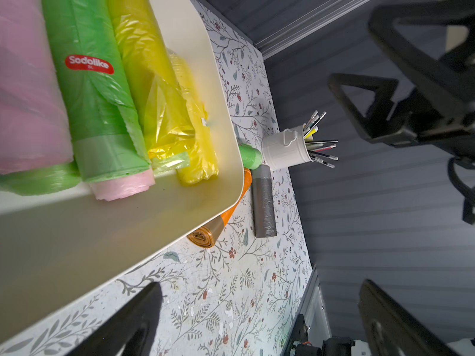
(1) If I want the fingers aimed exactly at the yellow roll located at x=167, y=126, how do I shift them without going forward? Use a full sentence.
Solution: The offset is 7.7 centimeters to the left and 4.8 centimeters up.
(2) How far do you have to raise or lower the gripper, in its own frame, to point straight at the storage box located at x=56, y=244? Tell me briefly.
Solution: The gripper should go 2.9 centimeters down.
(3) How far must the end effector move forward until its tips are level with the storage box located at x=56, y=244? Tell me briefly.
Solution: About 5.9 centimeters, forward only.
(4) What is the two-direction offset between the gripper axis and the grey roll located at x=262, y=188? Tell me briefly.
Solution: Go 0.8 centimeters to the right and 12.1 centimeters down.
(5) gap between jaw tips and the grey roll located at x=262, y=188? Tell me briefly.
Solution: 32.7 centimeters.
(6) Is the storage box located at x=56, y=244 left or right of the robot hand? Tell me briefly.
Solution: Should be left.
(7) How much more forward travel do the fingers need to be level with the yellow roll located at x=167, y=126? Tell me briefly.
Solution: Approx. 10.7 centimeters.
